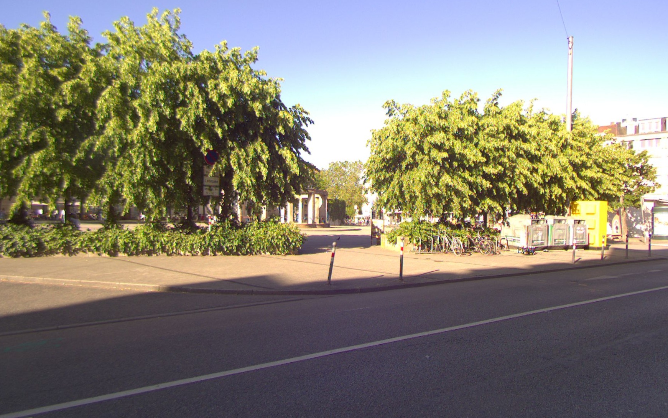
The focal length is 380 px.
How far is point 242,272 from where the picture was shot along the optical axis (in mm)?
9644

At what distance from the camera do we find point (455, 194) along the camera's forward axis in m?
16.0

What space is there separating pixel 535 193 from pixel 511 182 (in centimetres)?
209

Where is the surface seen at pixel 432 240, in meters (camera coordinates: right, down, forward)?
(4.26, 1.30, 16.09)

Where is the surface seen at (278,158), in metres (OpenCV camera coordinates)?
(-2.10, -1.85, 14.48)

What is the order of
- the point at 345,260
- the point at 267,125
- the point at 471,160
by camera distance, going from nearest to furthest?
1. the point at 345,260
2. the point at 267,125
3. the point at 471,160

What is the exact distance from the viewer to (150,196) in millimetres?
12340

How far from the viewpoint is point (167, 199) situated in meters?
13.8

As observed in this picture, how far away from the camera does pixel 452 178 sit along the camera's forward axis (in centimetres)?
1496

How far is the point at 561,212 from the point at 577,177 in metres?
1.88

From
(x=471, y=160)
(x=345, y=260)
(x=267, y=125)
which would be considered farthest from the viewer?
(x=471, y=160)

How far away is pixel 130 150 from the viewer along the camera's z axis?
11739mm

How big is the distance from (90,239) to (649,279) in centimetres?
1636

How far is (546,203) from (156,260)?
60.8 ft

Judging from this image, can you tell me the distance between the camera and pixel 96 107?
11523 millimetres

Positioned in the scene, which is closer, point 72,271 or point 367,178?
point 72,271

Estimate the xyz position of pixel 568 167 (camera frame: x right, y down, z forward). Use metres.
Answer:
(12.15, -2.03, 19.02)

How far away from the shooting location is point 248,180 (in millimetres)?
13804

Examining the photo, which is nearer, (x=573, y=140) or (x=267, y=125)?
(x=267, y=125)

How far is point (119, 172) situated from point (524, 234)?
52.9ft

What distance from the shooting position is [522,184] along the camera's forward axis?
18.4 m

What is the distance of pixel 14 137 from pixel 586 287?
1584 centimetres
